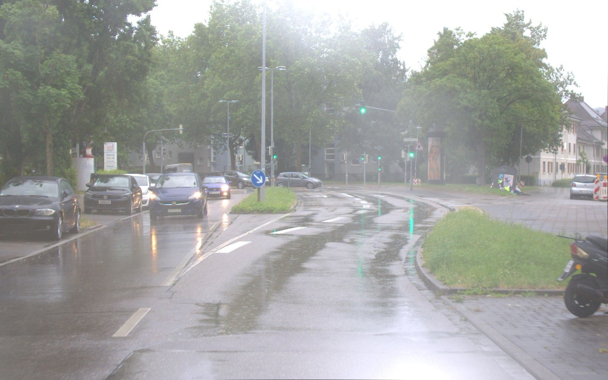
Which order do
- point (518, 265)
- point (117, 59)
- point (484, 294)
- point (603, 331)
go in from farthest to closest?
point (117, 59) → point (518, 265) → point (484, 294) → point (603, 331)

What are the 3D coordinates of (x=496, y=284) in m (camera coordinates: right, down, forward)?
(2.37, 1.20, 13.29)

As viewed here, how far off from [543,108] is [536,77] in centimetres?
248

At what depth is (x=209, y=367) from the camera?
847 centimetres

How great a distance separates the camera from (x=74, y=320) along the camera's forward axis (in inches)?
436

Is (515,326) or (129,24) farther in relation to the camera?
(129,24)

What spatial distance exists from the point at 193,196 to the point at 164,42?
27.1 metres

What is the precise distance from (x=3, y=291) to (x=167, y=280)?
10184 millimetres

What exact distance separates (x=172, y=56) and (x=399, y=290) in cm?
4787

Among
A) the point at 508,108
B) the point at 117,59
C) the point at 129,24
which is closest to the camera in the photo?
the point at 117,59

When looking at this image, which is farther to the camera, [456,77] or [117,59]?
[456,77]

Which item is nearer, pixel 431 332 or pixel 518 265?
pixel 431 332

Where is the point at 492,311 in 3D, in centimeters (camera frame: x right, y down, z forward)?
(203, 133, 1157)

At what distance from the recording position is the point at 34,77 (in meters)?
29.3

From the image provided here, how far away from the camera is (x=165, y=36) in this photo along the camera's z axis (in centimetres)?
6006

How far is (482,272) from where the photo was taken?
1381 cm

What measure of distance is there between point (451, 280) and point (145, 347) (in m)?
5.72

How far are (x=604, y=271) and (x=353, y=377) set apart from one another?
3926mm

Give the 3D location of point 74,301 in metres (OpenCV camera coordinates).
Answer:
(-2.61, 1.31, 12.46)

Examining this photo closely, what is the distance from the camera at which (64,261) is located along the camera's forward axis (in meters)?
23.9

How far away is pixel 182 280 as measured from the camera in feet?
48.2

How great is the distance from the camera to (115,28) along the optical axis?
194 ft

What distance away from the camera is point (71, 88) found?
29778 millimetres
